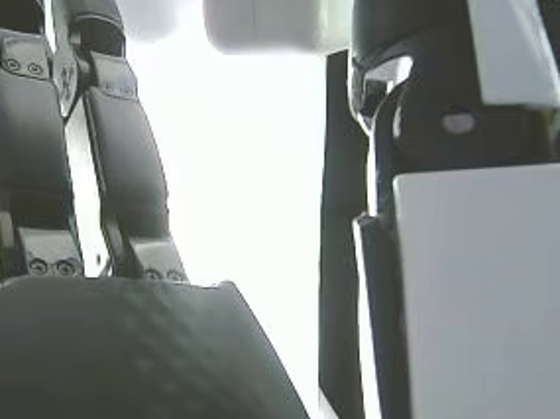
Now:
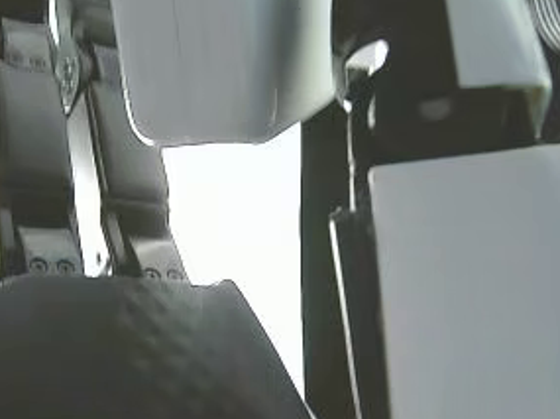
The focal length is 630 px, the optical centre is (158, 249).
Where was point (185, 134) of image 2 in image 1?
[254, 36]
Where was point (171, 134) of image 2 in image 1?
[243, 36]
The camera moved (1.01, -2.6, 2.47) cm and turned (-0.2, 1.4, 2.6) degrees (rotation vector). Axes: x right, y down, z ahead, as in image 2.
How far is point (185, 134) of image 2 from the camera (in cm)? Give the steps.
In image 1: (254, 36)
Lens distortion: small
Without the rotation = (254, 36) rotated by (0.2, -1.4, -2.6) degrees = (229, 30)
Disparity in y = 30 - 134 = -104 px
Pixels from centre = 30 - 249 = -219 px
Depth = (focal length × move down - pixels from centre × move ahead) / disparity = (630 × (-2.6) - (-219) × 2.47) / (-104) = (-1638 - (-540.93)) / (-104) = -1097.07 / (-104) = 10.5 cm
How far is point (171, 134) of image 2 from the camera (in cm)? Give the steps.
In image 1: (243, 36)
Lens distortion: small
Without the rotation = (243, 36) rotated by (0.2, -1.4, -2.6) degrees = (218, 31)
Disparity in y = 31 - 134 = -103 px
Pixels from centre = 31 - 249 = -218 px
Depth = (focal length × move down - pixels from centre × move ahead) / disparity = (630 × (-2.6) - (-218) × 2.47) / (-103) = (-1638 - (-538.46)) / (-103) = -1099.54 / (-103) = 10.7 cm
